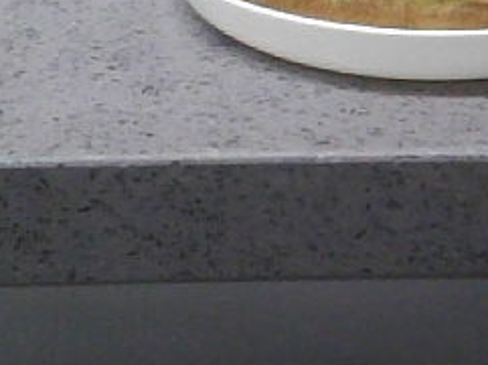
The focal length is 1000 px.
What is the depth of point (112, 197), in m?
0.263
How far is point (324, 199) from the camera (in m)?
0.266
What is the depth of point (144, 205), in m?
0.264
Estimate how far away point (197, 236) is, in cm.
26.9
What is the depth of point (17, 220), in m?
0.265
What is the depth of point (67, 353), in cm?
30.8
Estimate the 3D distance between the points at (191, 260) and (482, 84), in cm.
9.8
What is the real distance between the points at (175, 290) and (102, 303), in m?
0.022
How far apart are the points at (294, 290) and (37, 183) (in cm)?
8.7
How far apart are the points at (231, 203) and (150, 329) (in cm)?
6.7
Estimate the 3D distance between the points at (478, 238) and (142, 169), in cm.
9.2
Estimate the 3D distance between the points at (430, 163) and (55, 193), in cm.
9.9
